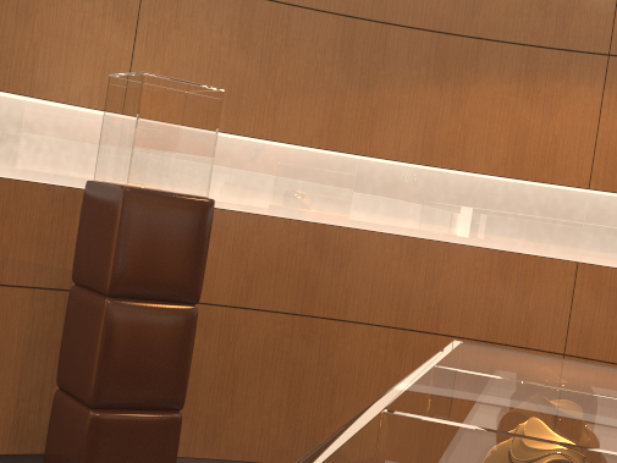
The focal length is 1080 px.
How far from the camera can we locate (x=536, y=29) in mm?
5955

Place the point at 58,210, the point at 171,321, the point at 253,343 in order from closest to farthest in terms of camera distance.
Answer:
the point at 171,321 < the point at 58,210 < the point at 253,343

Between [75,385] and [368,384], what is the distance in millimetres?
1807

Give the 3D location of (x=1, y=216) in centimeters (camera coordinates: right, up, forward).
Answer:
(-147, 7, 525)

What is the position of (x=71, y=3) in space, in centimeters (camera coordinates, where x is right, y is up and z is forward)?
(-116, 112, 534)

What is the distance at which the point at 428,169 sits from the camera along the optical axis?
6012 millimetres

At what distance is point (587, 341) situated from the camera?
19.3 ft

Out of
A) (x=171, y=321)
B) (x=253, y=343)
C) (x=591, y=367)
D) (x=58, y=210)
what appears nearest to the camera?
(x=591, y=367)

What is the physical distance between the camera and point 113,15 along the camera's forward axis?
5471 millimetres

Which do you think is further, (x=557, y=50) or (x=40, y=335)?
(x=557, y=50)

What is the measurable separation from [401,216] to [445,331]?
69 centimetres

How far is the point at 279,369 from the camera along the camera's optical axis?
19.5 feet

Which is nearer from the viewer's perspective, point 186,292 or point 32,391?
point 186,292

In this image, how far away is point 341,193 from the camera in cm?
598

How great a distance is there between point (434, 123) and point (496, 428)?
4427mm

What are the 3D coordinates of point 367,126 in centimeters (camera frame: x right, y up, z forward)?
(33, 58, 598)

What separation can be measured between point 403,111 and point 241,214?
107 centimetres

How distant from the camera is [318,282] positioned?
598 cm

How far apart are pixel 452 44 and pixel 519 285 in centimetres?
139

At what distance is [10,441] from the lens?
5406 mm

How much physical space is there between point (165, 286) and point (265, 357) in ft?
4.14

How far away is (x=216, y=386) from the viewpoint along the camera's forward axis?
5878 millimetres

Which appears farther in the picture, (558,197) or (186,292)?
(558,197)
